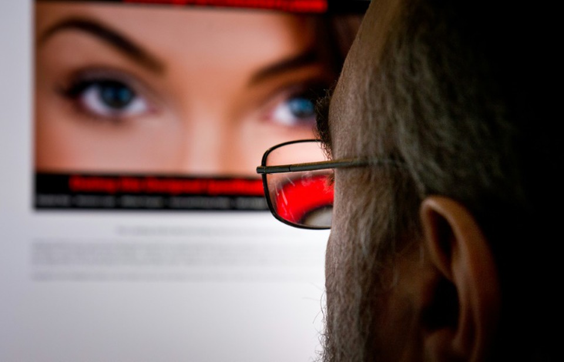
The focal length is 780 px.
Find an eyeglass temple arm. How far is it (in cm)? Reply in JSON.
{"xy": [312, 166], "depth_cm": 29.0}
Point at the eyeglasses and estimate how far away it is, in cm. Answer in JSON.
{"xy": [301, 183], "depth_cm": 32.7}
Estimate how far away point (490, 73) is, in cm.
25.4
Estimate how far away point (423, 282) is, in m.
0.266
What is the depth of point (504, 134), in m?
0.253
